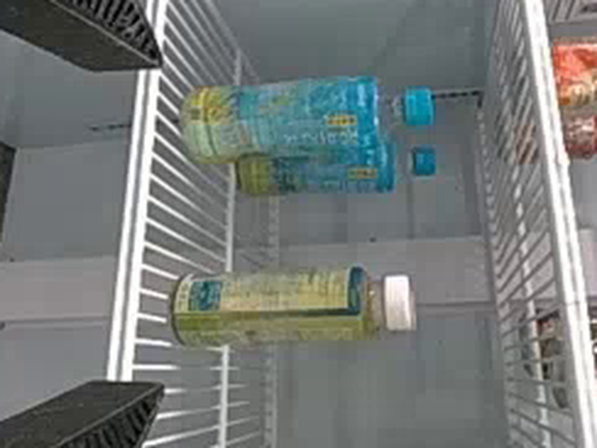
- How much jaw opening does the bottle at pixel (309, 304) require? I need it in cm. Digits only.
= 5.2
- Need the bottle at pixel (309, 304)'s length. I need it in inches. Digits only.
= 7.5
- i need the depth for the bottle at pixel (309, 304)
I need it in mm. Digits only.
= 398
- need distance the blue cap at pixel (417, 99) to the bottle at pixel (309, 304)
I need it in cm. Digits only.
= 18.6
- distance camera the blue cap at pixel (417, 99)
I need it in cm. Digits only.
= 43.4
